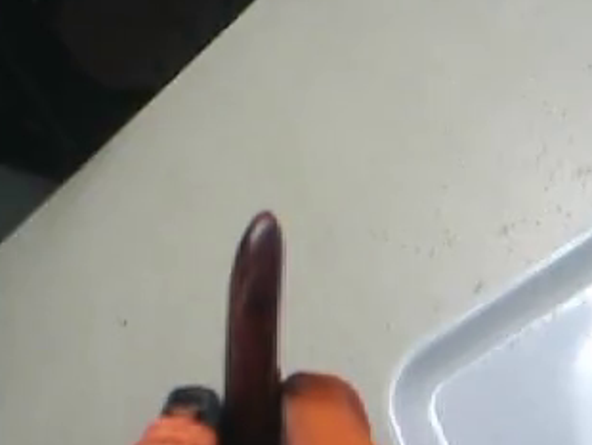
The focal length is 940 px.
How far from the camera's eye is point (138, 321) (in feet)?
1.904

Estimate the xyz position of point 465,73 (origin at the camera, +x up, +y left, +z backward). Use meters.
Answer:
(0.080, -0.090, -0.507)

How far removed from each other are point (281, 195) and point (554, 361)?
8.64 inches

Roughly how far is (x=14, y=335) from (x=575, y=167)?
42.3cm

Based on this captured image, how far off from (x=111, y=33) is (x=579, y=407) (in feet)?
4.182

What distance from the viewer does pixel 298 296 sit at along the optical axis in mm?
498

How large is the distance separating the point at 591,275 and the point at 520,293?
2.9 cm

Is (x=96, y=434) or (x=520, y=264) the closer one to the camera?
(x=520, y=264)

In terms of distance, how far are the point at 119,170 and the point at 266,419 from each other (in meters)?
0.614

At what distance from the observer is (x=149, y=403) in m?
0.532

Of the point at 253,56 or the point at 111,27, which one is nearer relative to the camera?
the point at 253,56

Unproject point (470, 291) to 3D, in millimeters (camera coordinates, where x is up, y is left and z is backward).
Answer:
(-31, -78, -426)

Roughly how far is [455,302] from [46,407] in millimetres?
297

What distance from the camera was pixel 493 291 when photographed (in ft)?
1.367

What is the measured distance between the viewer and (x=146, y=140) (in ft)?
2.304

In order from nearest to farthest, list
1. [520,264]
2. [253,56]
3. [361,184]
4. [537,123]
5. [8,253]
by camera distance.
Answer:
1. [520,264]
2. [537,123]
3. [361,184]
4. [253,56]
5. [8,253]

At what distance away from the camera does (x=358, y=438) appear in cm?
10.0

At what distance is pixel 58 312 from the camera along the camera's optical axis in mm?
650

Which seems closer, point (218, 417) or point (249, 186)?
point (218, 417)

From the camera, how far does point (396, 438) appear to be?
0.397 metres

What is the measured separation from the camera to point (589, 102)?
1.444 feet

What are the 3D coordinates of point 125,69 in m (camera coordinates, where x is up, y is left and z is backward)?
(0.233, 0.261, -1.418)

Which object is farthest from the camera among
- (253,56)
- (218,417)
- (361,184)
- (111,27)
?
(111,27)
